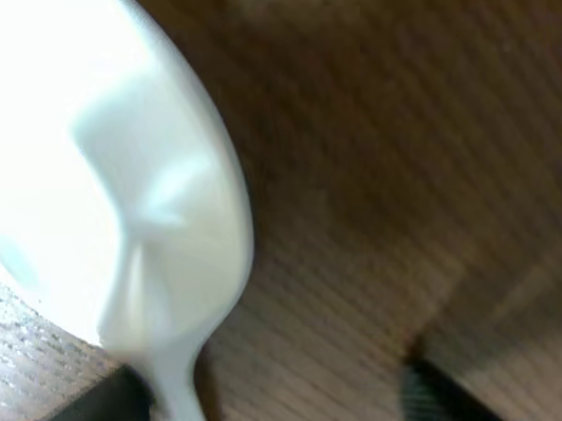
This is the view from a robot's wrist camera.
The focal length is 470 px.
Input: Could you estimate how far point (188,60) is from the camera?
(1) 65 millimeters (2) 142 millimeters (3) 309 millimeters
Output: (1)
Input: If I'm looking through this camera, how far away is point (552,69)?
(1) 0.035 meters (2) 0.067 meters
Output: (2)
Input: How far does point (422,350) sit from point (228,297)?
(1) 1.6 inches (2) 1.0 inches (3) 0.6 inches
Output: (1)
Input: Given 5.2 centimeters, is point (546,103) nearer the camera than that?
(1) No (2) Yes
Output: (1)
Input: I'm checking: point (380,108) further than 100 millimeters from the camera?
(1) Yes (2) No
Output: (2)
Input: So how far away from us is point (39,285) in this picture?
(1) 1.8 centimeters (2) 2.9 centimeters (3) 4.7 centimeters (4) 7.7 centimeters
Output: (4)
